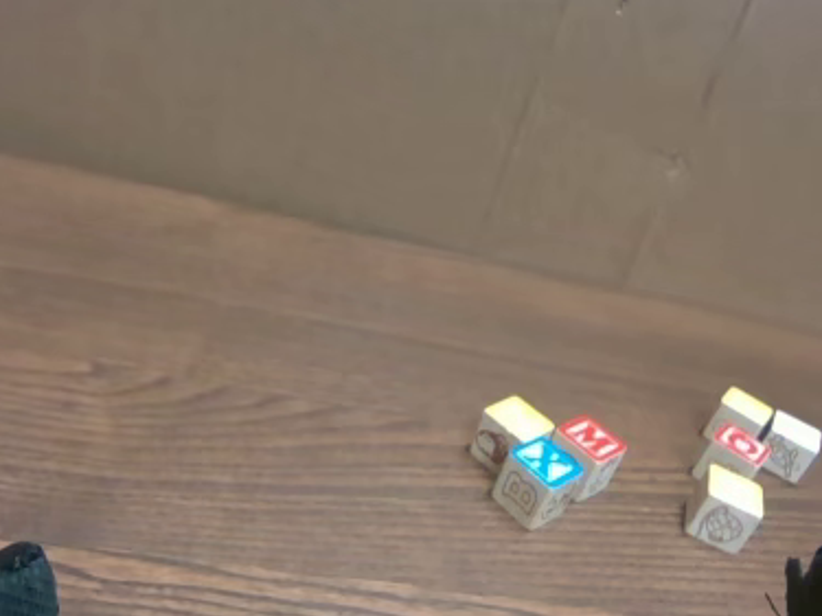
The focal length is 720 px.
jaw tips to the pale block at pixel (726, 503) forward along the tool axis:
22.6 centimetres
the pale block at pixel (726, 503) lateral offset from jaws:
right 16.4 centimetres
